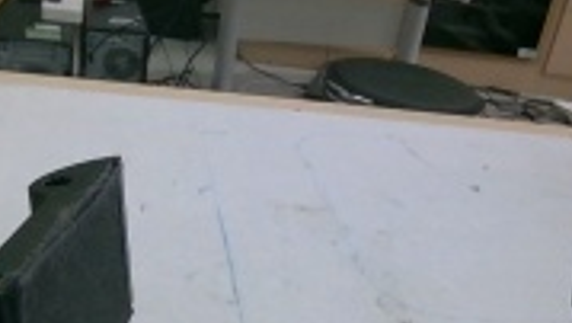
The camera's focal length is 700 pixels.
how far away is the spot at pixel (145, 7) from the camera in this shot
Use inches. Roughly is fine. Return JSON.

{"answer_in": 108}

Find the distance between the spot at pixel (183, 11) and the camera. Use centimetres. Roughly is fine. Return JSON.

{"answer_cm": 275}

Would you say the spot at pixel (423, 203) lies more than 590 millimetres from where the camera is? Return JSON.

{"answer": false}

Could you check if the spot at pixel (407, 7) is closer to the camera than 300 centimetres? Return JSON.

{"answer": true}

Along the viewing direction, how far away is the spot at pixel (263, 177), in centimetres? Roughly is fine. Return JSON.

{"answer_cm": 36}

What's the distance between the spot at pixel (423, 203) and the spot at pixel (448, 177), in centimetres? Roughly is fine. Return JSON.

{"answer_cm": 4}

